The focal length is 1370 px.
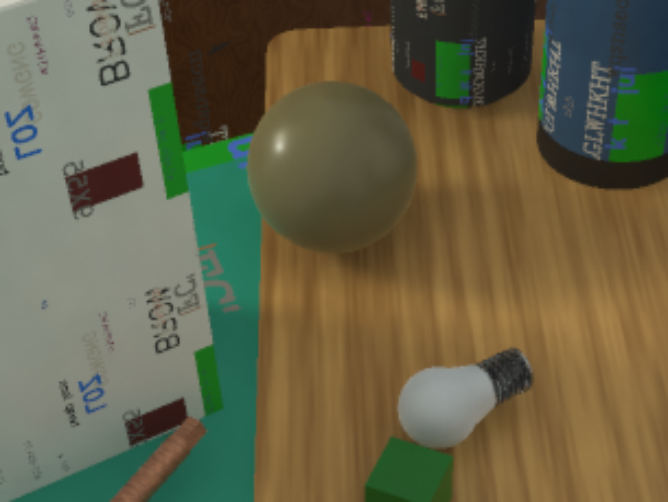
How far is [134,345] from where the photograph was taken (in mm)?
455

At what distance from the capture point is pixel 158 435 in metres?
0.49

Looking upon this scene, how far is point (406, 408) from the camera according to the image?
1.522 feet

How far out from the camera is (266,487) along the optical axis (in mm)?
467

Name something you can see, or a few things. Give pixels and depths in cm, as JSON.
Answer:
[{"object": "bulb", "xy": [461, 397], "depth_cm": 46.0}]
